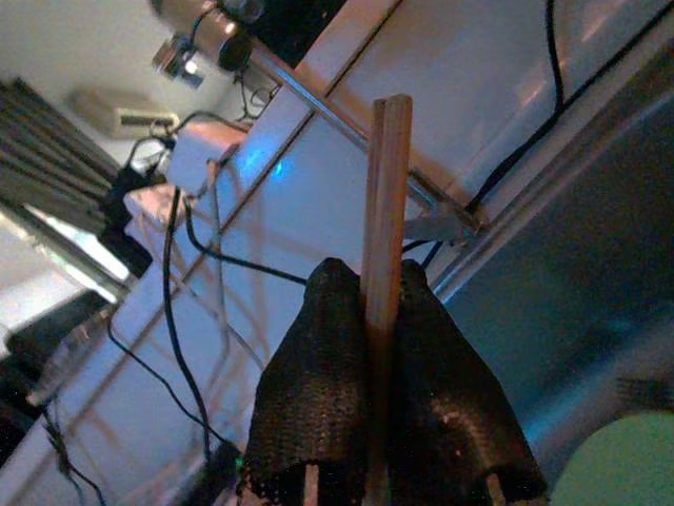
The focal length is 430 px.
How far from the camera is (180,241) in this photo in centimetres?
45.7

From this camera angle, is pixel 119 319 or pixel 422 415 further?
pixel 119 319

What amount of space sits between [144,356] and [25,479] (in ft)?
0.931

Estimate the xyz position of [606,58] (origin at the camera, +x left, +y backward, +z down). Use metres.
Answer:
(-0.257, -0.399, -0.182)

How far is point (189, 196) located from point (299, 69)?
6.83 inches

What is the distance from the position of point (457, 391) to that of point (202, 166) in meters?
0.394

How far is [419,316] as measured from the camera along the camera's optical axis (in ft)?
0.244

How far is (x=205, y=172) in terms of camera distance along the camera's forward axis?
41.1 cm

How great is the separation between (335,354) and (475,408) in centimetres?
2.1

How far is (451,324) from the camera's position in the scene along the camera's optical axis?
0.074 meters

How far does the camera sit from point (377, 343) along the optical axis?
0.074 metres

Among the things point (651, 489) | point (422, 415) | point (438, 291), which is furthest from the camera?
point (438, 291)

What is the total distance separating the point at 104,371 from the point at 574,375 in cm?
52.5

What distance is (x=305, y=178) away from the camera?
445mm

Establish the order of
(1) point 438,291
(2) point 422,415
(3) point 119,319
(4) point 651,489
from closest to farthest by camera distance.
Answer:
(2) point 422,415 → (4) point 651,489 → (1) point 438,291 → (3) point 119,319

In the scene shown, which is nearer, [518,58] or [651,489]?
[651,489]

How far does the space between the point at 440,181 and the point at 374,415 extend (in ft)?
1.350

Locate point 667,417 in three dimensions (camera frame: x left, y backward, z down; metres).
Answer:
(-0.252, -0.321, 0.129)

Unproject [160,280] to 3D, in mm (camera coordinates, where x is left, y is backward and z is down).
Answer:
(197, -469, 35)

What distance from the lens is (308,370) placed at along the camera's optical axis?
6.2cm

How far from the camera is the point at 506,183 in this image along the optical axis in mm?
423

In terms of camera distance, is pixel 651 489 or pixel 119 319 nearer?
pixel 651 489

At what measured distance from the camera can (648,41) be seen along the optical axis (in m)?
0.367
